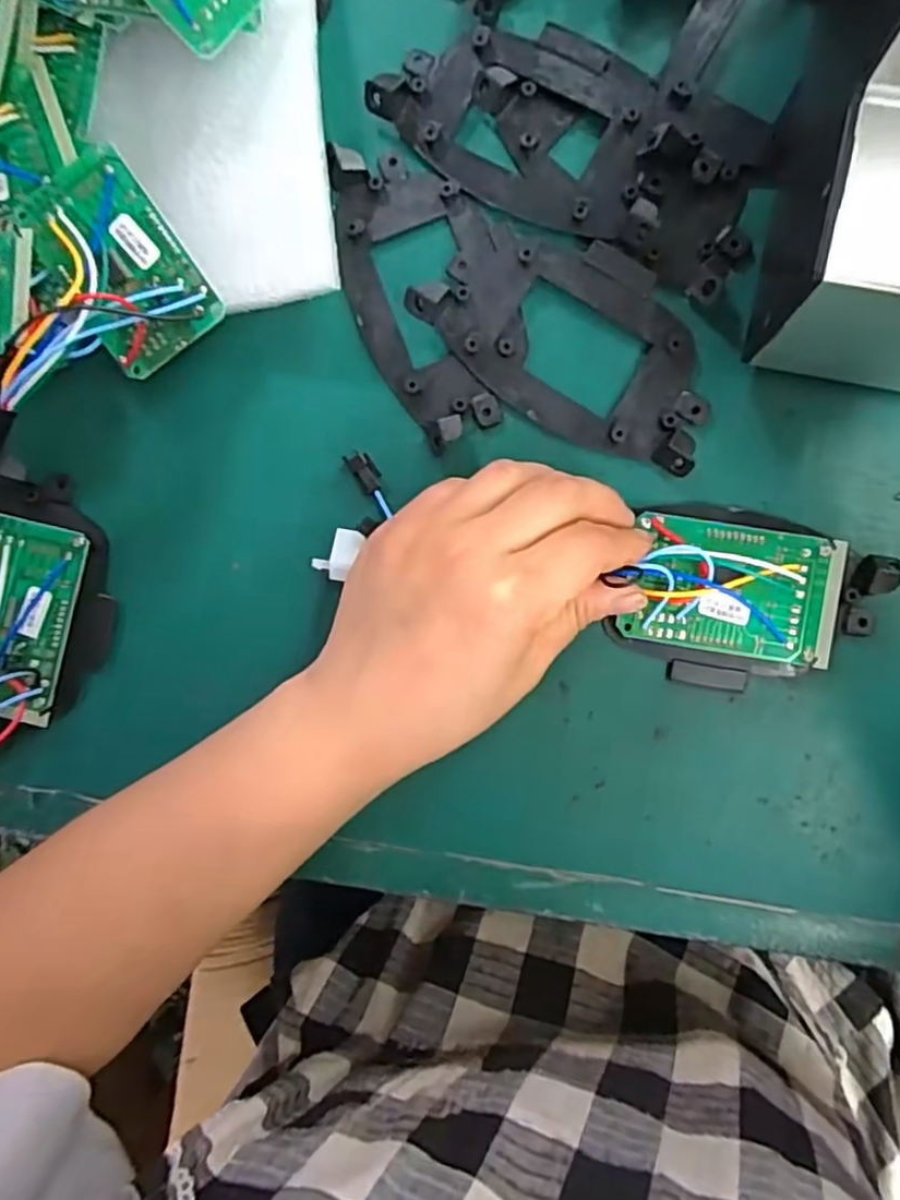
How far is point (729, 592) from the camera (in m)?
0.26
